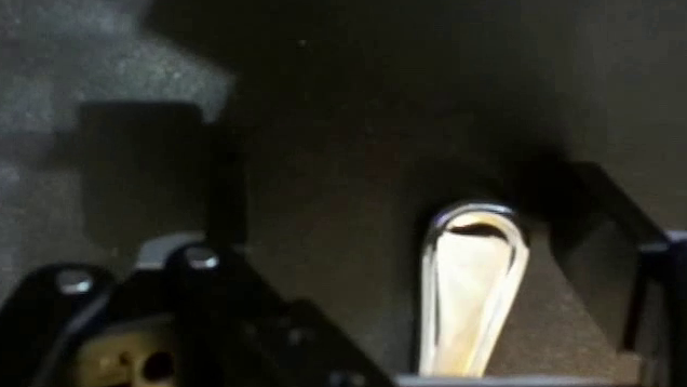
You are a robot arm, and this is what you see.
What depth would a depth sensor at the camera report for the surface at x=241, y=250, in centimeters? Use a full sentence.
Seen from the camera, the surface at x=241, y=250 lies at a depth of 12.9 cm.
How far does the camera sit from the surface at x=251, y=35, in centimeters? Use a full sentence.
The surface at x=251, y=35 has a depth from the camera of 15.5 cm.
Where along the depth axis is the surface at x=667, y=186, counting from the camera, in centimeters? Use a full sentence.
From where the picture was taken, the surface at x=667, y=186 is about 17.8 cm away.
Between the surface at x=667, y=186 and the surface at x=435, y=120, how far is it, in centimeters? Use a full sentence.
A straight line from the surface at x=435, y=120 to the surface at x=667, y=186 would be 5.3 cm long.
In this picture, how far from the camera is the surface at x=605, y=169, in centimeters? Use a full sentence.
From where the picture was taken, the surface at x=605, y=169 is about 17.5 cm away.
How far is the surface at x=435, y=120 from where the picture was taken, in centimeters? Use a full sentence.
The depth at the surface at x=435, y=120 is 16.7 cm.
